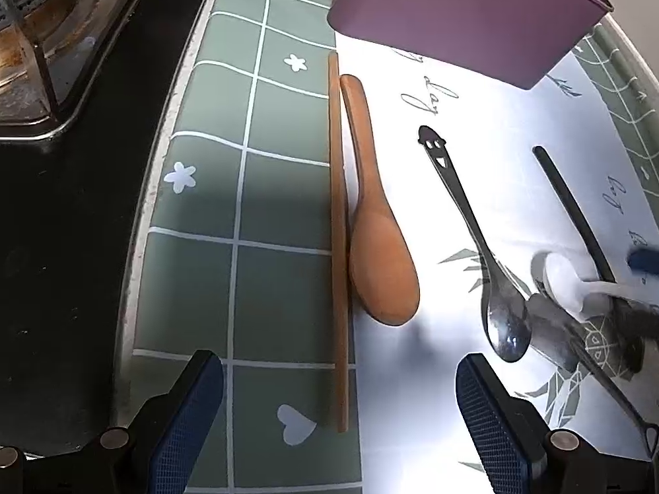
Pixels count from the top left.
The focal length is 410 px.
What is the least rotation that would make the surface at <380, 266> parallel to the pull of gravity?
Roughly 75 degrees.
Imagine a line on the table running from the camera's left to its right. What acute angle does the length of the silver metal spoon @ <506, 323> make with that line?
Roughly 78 degrees.
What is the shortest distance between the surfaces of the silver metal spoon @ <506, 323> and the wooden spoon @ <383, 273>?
Roughly 3.4cm.
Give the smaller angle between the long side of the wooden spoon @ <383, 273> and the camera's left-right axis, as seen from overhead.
Roughly 83 degrees.
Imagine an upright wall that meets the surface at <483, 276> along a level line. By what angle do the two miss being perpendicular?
Roughly 0 degrees.
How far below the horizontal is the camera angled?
Roughly 60 degrees.
